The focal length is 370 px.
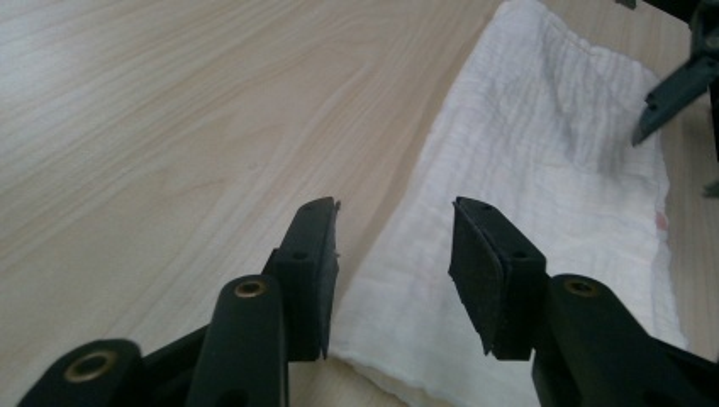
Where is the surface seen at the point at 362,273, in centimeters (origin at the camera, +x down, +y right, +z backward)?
(2.8, 0.1, -14.8)

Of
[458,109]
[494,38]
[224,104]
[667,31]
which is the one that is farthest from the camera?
[667,31]

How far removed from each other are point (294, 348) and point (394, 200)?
0.350 feet

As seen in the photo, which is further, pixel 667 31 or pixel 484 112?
pixel 667 31

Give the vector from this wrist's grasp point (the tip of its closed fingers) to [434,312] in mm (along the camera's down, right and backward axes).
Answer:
(36, 20, -33)

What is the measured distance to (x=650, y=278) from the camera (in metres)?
0.17

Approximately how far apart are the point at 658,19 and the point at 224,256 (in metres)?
0.46

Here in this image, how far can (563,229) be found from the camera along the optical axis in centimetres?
18.6

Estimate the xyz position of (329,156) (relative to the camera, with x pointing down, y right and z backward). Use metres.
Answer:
(-0.022, -0.014, -0.176)

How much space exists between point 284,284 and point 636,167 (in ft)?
0.80

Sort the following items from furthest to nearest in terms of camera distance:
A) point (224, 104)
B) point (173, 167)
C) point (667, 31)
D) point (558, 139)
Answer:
1. point (667, 31)
2. point (558, 139)
3. point (224, 104)
4. point (173, 167)

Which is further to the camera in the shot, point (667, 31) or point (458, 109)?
point (667, 31)

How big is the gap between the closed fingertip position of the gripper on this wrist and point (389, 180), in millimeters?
66

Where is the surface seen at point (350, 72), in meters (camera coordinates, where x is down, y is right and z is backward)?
(-0.076, -0.006, -0.212)

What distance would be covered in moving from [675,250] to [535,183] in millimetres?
84

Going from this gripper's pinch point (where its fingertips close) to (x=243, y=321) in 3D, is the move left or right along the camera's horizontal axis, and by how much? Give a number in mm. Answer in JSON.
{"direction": "left", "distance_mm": 29}

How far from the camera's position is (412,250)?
158 millimetres

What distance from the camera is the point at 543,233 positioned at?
18.1cm

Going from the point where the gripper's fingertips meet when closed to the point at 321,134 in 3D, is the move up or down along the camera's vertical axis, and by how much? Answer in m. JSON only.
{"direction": "up", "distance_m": 0.041}

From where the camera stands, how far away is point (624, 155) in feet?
0.76

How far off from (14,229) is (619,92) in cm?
35.6

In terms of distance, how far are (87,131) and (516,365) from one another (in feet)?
0.65

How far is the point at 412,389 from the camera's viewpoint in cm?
13.0

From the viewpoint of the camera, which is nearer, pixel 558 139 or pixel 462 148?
pixel 462 148

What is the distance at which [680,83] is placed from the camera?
0.17 meters

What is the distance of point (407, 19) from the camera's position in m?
0.26

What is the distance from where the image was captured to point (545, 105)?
0.777ft
